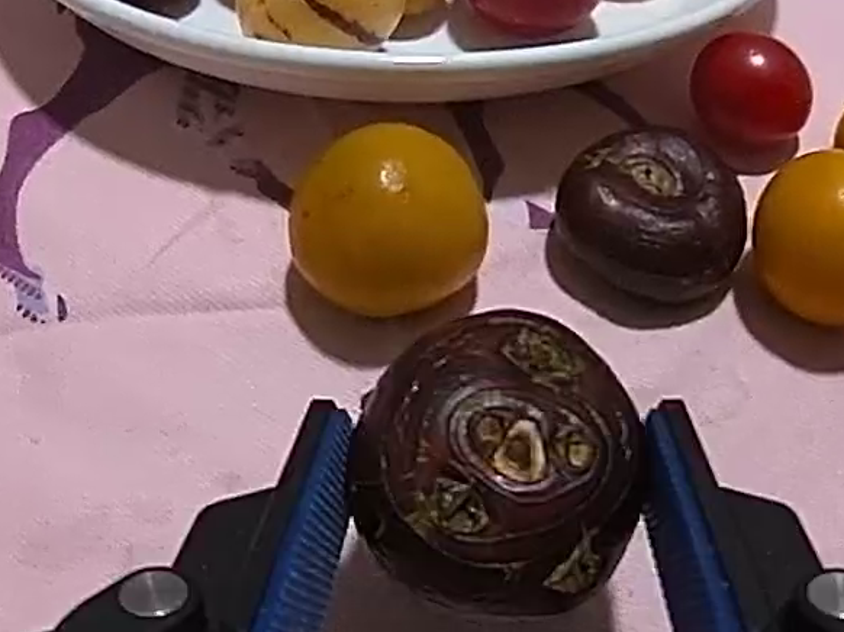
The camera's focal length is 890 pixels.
On the screen, to get to the yellow fruit at 389,223, which vertical direction does the dark brown fruit at 493,479 need to take?
A: up
B: down
Answer: A
Looking at the gripper camera image, is the dark brown fruit at 493,479 narrower than 2 centimeters?
A: No
B: Yes
Answer: A
Seen from the camera, does the dark brown fruit at 493,479 have to move closer or farther to get over to the yellow fruit at 389,223?
A: farther
B: closer
Answer: A
Is the width of the yellow fruit at 389,223 greater than 1.7 centimeters?
A: No
B: Yes
Answer: B
